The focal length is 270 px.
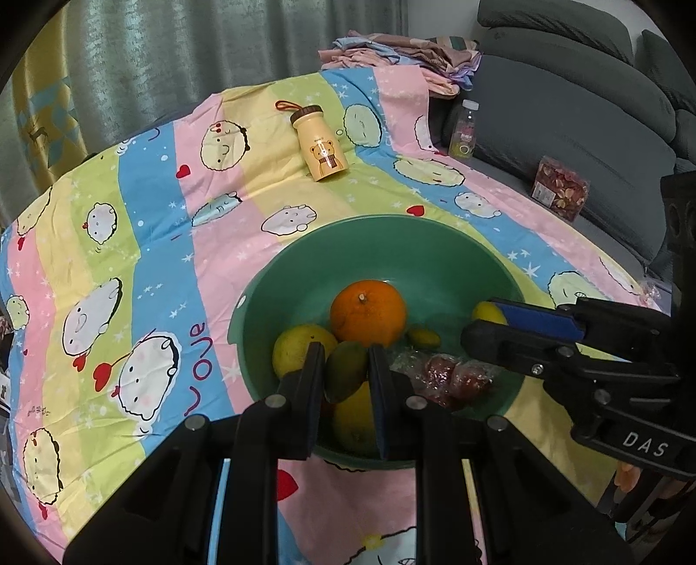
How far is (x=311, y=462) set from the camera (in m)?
0.17

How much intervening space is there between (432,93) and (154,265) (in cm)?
68.6

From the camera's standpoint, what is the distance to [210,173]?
390 mm

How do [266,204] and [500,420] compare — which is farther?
[266,204]

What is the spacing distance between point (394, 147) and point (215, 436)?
0.64 m

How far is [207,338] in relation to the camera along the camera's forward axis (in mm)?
251

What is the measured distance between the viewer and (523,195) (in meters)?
0.47

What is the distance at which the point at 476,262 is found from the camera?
0.21 metres

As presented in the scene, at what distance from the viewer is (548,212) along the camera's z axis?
1.377ft

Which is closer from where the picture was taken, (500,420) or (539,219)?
(500,420)

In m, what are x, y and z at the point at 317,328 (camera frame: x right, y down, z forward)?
(-0.024, 0.033, 0.200)

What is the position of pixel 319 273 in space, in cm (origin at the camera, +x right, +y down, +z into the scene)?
(-2.7, -1.0, 24.6)

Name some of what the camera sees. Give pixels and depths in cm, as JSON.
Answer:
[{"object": "green fruit", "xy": [346, 376], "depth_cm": 10.7}]

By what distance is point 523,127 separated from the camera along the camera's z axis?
0.45 meters

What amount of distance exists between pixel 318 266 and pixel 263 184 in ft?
1.02

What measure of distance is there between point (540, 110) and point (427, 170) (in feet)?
1.21

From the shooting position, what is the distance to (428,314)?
0.812 feet

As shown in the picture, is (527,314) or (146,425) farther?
(146,425)
